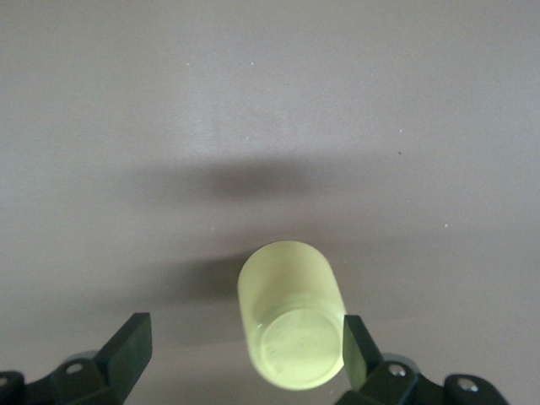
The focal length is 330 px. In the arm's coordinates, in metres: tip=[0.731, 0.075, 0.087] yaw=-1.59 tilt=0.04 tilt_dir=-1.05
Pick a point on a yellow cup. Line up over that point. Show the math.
Yellow cup: pixel (289, 295)
Spot straight below the gripper: (251, 301)
Error right in the image ≈ 0.022 m
Error up in the image ≈ 0.008 m
Image right, in the arm's axes = (cos(yaw), sin(yaw)) = (cos(-1.59), sin(-1.59)) = (-0.019, -1.000)
Image up, in the arm's axes = (-sin(yaw), cos(yaw)) = (1.000, -0.019)
Move = error right × image right + error up × image up = 0.022 × (-0.019, -1.000) + 0.008 × (1.000, -0.019) = (0.008, -0.022) m
Goal = tip + move = (0.731, 0.075) + (0.008, -0.022) = (0.739, 0.053) m
Length of the move = √(0.008² + (-0.022)²) = 0.023 m
Lined up before the move (within 0.02 m)? 0.023 ≥ 0.02, so no
